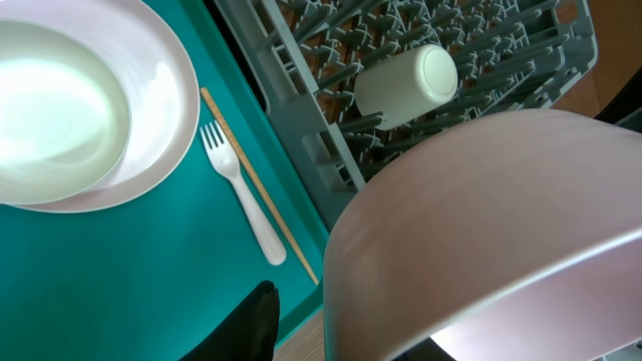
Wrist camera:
the bowl seen at <65, 116> forward distance from tips along the tool axis: 18.3 centimetres.
horizontal and vertical end effector correction for the bowl seen at <65, 116>: 20.4 centimetres to the left, 0.5 centimetres up.
nearer jaws the teal tray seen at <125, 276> vs the plate seen at <116, 26>: The teal tray.
the wooden stick forward separation from the jaw tips along the tool axis: 24.3 centimetres.
the wooden stick lateral displacement from the jaws: 11.0 centimetres to the left.
